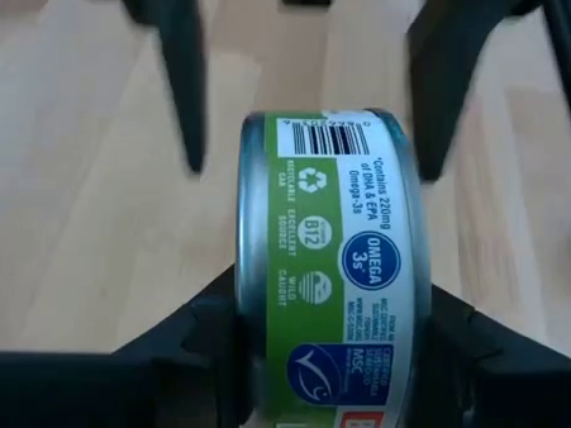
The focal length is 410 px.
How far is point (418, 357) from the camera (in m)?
0.069
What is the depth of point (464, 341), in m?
0.063
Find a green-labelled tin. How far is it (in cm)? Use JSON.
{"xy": [332, 262], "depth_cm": 7.0}
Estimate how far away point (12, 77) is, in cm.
29.6
